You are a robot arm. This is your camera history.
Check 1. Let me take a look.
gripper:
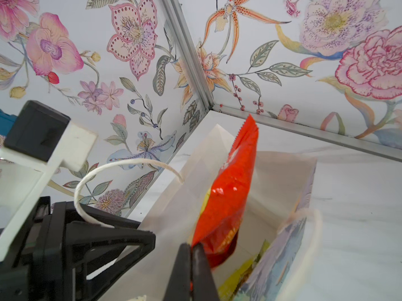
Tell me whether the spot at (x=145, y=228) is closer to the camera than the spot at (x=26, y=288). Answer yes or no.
No.

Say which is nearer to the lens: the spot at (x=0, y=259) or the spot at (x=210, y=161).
The spot at (x=0, y=259).

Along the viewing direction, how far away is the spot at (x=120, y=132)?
0.496 meters.

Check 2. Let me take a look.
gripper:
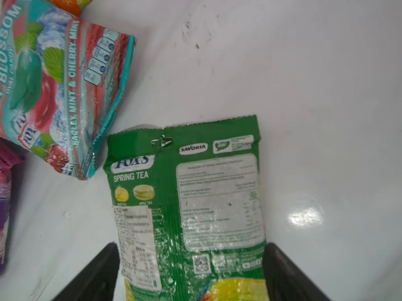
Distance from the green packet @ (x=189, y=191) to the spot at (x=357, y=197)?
0.118 meters.

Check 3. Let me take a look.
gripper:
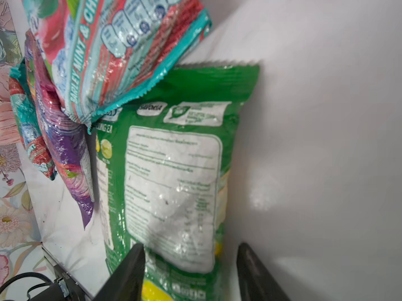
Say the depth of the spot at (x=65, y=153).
0.155 meters.

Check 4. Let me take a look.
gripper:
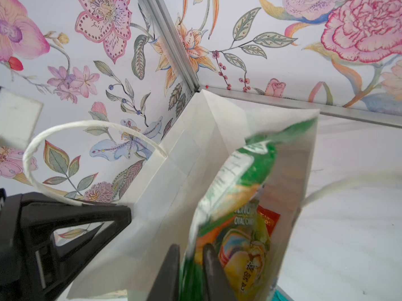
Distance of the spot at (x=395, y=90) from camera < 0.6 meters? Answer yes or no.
Yes.

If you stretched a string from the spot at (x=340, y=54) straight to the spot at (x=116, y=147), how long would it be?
0.549 meters.

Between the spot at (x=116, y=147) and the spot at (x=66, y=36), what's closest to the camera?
The spot at (x=66, y=36).

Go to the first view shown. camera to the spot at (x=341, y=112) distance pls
0.445 meters.

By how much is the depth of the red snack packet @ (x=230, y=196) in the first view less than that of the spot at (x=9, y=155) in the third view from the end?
0.062 meters.

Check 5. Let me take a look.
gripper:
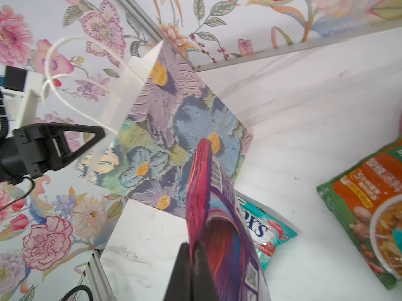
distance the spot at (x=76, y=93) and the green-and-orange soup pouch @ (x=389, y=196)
0.711 meters.

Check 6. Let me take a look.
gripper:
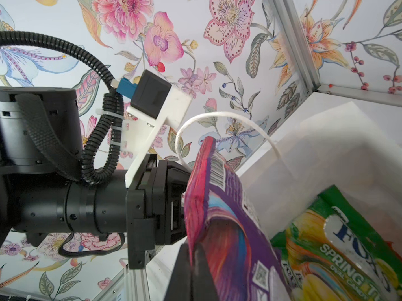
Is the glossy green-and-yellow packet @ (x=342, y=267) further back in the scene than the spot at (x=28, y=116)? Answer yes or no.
Yes.

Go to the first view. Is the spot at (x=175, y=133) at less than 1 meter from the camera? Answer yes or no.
Yes.

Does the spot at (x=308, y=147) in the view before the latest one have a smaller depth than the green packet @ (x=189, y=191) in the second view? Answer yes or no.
No.

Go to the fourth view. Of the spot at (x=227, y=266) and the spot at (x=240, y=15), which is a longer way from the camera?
The spot at (x=240, y=15).

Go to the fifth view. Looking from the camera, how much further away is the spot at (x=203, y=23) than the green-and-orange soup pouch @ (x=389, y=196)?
0.321 meters.

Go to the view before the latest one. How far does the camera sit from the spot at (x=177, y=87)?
0.269 meters.

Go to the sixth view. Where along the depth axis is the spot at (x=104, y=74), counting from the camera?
0.155 meters.

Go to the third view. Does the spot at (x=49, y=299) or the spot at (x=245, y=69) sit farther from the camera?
The spot at (x=49, y=299).

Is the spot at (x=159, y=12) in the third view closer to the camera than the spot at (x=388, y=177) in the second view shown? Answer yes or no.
Yes.

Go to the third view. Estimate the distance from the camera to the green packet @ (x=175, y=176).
0.078 meters.

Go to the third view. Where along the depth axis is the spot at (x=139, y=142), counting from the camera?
0.088 meters.

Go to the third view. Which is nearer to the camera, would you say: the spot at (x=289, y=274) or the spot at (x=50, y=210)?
The spot at (x=289, y=274).

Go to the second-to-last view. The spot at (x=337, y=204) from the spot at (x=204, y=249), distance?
0.266 meters.

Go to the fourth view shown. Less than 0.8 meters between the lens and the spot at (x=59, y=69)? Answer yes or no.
Yes.

